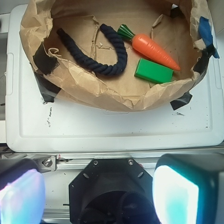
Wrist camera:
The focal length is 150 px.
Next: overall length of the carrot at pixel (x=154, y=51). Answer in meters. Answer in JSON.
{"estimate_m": 0.121}

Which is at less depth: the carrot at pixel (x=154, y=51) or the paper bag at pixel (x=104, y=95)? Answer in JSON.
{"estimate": "paper bag"}

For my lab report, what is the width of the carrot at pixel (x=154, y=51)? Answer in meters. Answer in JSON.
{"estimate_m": 0.028}

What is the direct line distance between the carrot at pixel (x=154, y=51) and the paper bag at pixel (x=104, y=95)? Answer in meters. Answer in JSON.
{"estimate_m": 0.160}

